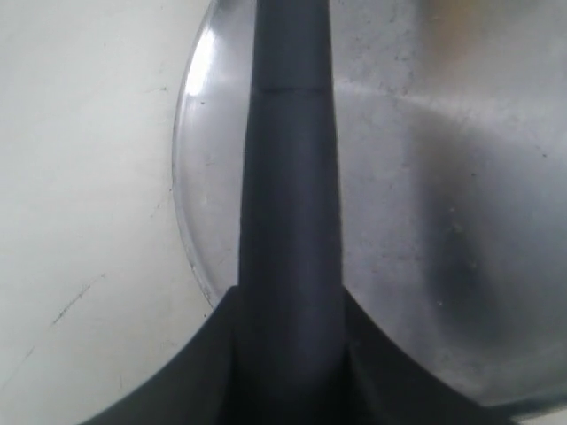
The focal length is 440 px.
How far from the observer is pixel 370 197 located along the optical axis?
13.4 centimetres

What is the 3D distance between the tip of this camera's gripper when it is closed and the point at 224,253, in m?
0.05

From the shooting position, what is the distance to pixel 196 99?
181mm

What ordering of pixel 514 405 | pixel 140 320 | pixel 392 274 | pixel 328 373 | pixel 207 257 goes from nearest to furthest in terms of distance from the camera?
pixel 328 373 → pixel 514 405 → pixel 392 274 → pixel 207 257 → pixel 140 320

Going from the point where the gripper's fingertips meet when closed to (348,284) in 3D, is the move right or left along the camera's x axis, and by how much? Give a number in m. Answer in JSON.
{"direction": "right", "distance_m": 0.019}

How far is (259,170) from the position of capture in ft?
0.27

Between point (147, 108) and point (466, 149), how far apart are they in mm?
160

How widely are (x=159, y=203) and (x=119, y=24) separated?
0.12 m

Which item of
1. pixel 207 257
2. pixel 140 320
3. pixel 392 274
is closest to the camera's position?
pixel 392 274

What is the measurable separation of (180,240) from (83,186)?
0.305 ft

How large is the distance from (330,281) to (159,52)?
18.4cm

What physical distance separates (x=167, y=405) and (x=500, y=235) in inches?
3.45

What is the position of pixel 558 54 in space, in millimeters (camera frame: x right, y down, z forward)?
(69, -35, 110)

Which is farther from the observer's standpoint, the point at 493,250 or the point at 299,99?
the point at 493,250

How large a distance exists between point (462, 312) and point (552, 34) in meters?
0.07

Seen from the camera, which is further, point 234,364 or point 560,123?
point 560,123

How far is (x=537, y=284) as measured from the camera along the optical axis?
10.3 cm

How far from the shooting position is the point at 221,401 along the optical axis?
0.218 feet

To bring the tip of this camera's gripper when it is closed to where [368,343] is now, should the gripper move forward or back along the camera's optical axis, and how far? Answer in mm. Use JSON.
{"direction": "back", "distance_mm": 38}

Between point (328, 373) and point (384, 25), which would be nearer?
point (328, 373)

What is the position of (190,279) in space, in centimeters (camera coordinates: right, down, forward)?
(-3.8, 3.5, 18.3)

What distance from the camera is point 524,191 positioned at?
10.9cm

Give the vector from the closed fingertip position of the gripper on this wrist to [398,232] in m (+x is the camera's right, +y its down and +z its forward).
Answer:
(0.032, -0.023, 0.006)

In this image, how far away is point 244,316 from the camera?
80mm

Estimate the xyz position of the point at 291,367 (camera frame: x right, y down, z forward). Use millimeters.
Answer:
(2, 29, 74)

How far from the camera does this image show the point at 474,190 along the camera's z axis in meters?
0.12

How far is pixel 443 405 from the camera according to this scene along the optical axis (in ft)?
0.21
